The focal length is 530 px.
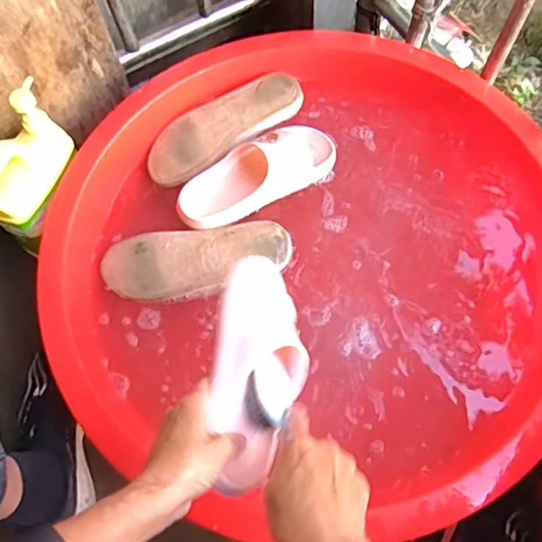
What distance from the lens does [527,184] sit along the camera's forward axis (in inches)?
27.63

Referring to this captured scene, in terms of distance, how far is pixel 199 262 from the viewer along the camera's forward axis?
2.293ft

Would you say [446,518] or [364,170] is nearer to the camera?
[446,518]

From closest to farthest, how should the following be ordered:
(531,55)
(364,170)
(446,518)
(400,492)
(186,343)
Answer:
(446,518)
(400,492)
(186,343)
(364,170)
(531,55)

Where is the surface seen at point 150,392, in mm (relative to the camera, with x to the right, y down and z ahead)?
(-151, 152, 659)

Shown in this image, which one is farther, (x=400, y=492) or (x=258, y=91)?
(x=258, y=91)

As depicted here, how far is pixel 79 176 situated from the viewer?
715 millimetres

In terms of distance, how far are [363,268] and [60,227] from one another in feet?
1.308

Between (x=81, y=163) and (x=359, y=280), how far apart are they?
0.411m

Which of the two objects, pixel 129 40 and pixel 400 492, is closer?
pixel 400 492

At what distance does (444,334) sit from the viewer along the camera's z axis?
0.659 metres

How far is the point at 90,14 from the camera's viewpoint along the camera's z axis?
0.718 metres

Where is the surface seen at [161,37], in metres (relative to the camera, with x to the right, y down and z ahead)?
(-0.182, -0.387, 0.872)

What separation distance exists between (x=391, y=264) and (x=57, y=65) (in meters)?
0.534

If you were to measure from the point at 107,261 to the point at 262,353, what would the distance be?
325mm

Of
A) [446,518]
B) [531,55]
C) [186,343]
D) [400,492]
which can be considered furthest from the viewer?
[531,55]

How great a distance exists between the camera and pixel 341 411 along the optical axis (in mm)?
639

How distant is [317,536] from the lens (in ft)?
1.117

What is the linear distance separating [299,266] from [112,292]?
0.833 feet

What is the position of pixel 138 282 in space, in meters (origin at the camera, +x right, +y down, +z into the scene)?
(-0.174, 0.015, 0.691)

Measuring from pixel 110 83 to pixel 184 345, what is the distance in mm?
440

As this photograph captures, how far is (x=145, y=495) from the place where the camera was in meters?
0.367

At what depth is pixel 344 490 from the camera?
380 mm
